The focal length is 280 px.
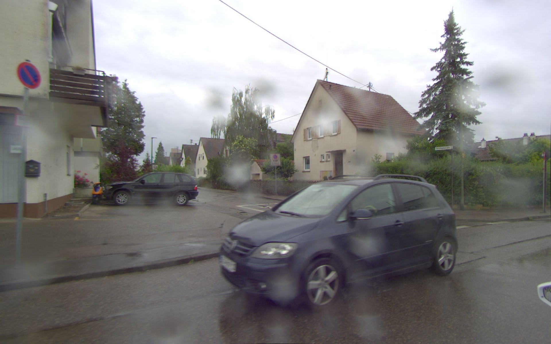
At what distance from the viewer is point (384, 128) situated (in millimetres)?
23030

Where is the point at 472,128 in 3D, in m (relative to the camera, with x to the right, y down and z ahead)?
(11.36, -2.54, 16.49)

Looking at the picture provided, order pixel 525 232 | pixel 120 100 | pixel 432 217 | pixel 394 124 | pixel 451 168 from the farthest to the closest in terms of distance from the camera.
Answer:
pixel 120 100, pixel 394 124, pixel 451 168, pixel 525 232, pixel 432 217

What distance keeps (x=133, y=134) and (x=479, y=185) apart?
2991 centimetres

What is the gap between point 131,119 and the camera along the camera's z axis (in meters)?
30.6

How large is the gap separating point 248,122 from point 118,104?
539 inches

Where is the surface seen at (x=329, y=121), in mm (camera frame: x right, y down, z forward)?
(4484, -4358, 24443)

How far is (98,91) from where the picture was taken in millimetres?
9261

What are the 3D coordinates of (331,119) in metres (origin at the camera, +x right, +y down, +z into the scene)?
(4.62, -4.47, 24.20)

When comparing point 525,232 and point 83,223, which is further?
point 525,232

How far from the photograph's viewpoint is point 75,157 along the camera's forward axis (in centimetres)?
1835

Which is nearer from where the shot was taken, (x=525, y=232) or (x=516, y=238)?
(x=516, y=238)

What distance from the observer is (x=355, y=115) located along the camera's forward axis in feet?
74.5

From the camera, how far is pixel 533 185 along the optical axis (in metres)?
17.5

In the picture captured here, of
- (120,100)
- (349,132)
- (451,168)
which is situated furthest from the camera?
(120,100)

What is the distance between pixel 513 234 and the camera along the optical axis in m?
7.91

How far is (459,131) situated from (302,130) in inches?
556

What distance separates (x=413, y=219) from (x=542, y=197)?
2031 centimetres

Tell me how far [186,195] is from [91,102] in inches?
285

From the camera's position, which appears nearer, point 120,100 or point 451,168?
point 451,168

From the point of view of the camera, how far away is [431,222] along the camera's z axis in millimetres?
4538

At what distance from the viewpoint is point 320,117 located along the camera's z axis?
2547 centimetres

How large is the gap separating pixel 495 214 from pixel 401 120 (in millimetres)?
15612
